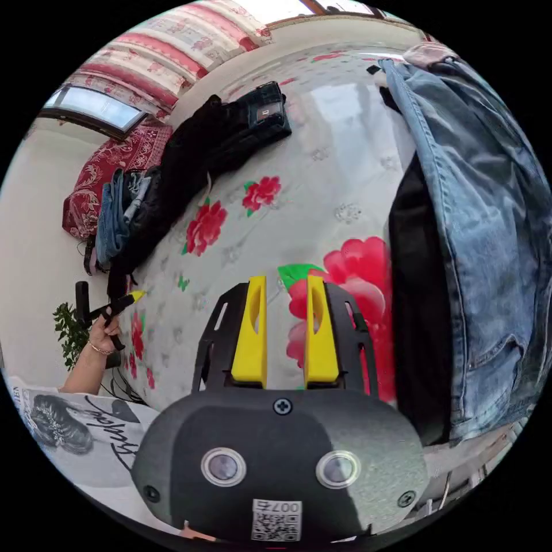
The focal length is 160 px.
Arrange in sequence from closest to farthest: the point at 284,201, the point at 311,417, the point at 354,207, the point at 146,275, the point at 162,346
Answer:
the point at 311,417 → the point at 354,207 → the point at 284,201 → the point at 162,346 → the point at 146,275

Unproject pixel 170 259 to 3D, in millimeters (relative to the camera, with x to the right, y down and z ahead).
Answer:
(-298, -63, 389)

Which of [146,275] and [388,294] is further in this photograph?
[146,275]

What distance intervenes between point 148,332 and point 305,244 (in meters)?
0.550

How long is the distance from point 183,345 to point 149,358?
0.264 meters

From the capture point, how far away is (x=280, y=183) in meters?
0.244

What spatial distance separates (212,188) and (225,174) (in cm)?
4.8

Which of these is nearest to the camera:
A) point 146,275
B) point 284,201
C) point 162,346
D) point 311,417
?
point 311,417

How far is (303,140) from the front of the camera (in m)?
0.238

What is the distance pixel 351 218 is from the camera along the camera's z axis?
0.594 ft

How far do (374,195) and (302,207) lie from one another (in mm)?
102

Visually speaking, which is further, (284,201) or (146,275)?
(146,275)

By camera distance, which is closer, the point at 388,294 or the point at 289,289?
the point at 388,294

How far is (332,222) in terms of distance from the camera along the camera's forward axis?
0.632ft

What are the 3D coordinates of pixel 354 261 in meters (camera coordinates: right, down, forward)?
(0.088, -0.023, 0.172)

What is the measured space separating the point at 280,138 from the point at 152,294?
22.01 inches

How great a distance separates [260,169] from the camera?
27.6 centimetres

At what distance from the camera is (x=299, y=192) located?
8.80 inches

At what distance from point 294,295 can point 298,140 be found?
0.298m

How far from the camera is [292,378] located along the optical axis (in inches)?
7.18

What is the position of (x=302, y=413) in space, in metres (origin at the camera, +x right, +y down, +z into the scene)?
(0.008, 0.042, 0.041)

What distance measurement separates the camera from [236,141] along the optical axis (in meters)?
0.252

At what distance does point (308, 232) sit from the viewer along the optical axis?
20.7 centimetres
